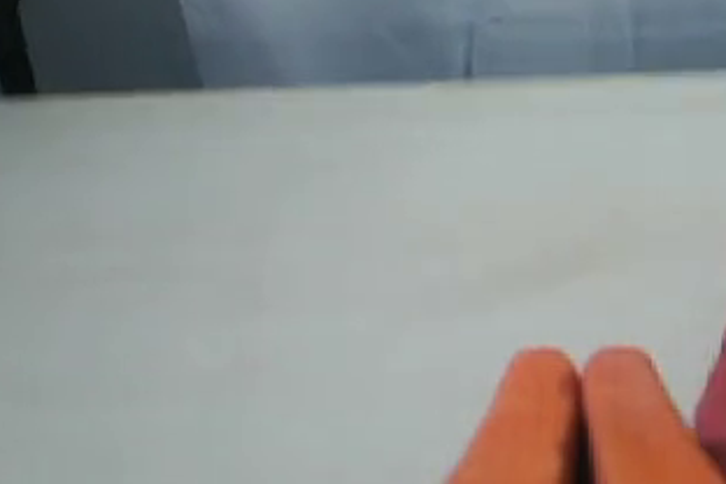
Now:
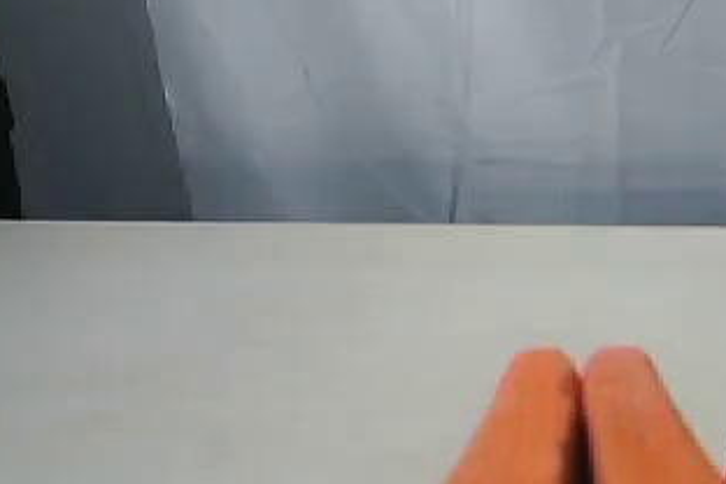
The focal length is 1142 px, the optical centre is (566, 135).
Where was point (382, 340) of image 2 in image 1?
[399, 185]
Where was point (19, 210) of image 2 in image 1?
[32, 85]
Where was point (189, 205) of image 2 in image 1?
[203, 78]
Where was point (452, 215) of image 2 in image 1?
[466, 73]
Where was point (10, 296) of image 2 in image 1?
[28, 163]
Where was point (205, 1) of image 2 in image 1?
out of view
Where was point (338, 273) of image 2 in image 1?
[352, 127]
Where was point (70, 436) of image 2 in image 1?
[95, 284]
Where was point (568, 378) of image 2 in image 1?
on the gripper
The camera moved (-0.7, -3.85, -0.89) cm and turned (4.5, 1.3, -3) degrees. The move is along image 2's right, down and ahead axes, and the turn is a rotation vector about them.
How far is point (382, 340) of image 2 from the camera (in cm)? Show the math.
In image 1: (399, 185)
Lens distortion: small
With the camera's turn undone = (399, 185) rotated by (-4.5, -1.3, 3) degrees = (367, 266)
Disparity in y = 266 - 340 = -74 px
Pixels from centre = 266 - 135 = 131 px
Depth = (focal length · move down - pixels from centre · move ahead) / disparity = (1142 · (-3.85) - 131 · (-0.89)) / (-74) = (-4396.7 - (-116.59)) / (-74) = -4280.11 / (-74) = 57.8 cm
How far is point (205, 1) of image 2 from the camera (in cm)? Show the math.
In image 1: out of view, so can't triangulate
Depth ≈ 72.7 cm
